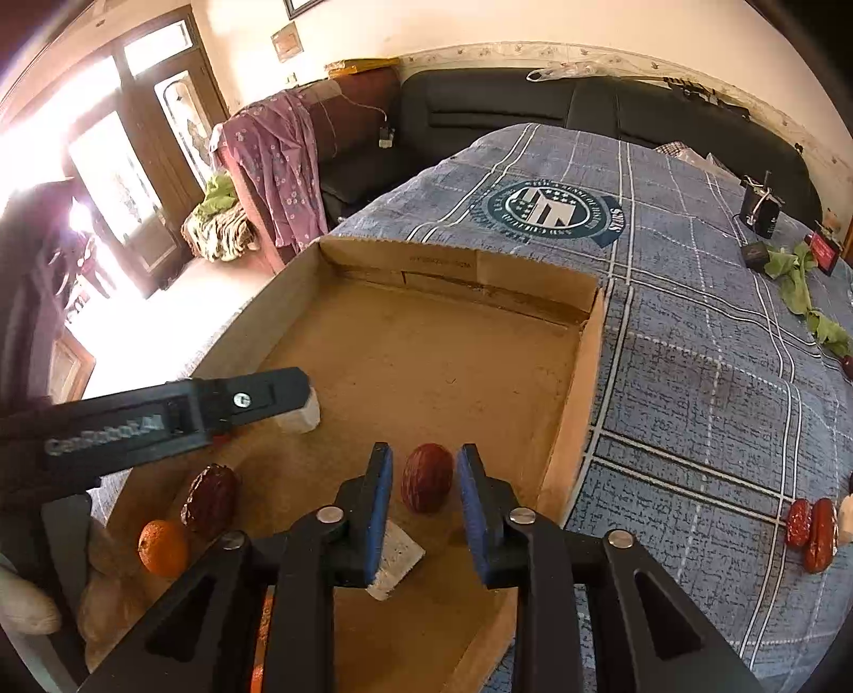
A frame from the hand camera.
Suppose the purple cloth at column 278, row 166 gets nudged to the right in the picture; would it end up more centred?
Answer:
yes
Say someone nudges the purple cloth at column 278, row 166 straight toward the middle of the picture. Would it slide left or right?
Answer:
right
